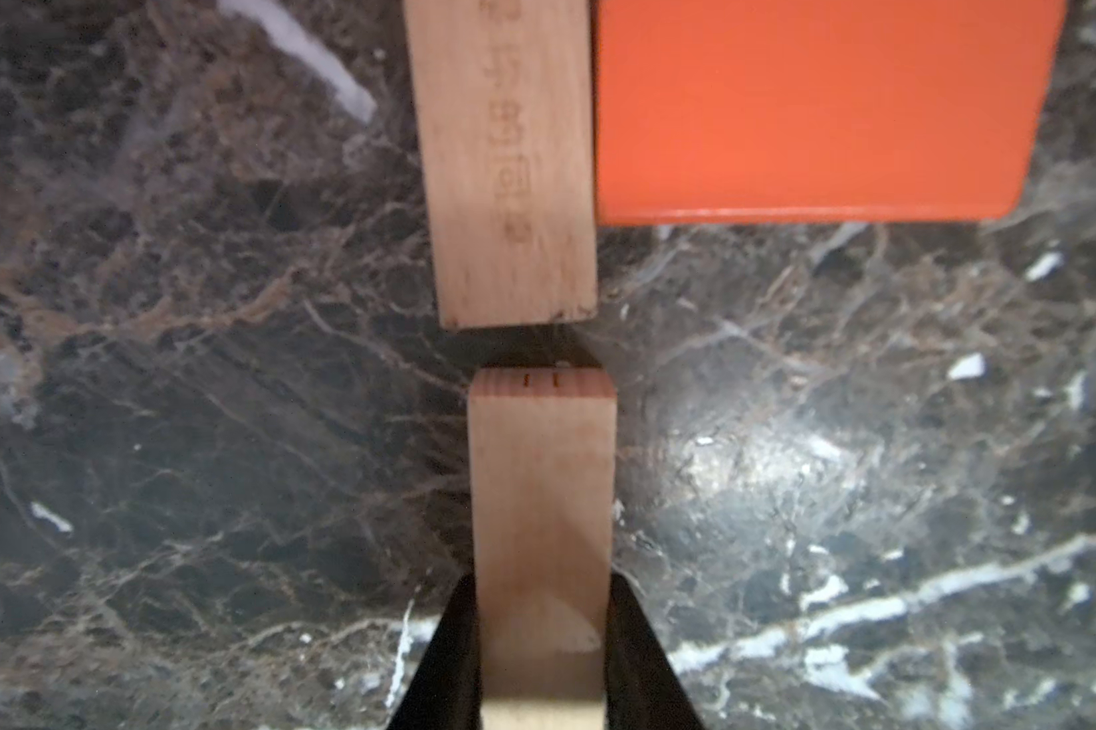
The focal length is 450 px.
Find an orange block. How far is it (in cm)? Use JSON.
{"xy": [826, 95], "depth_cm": 6.1}
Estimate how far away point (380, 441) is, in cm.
9.1
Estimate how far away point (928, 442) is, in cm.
8.9
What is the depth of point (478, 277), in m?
0.068
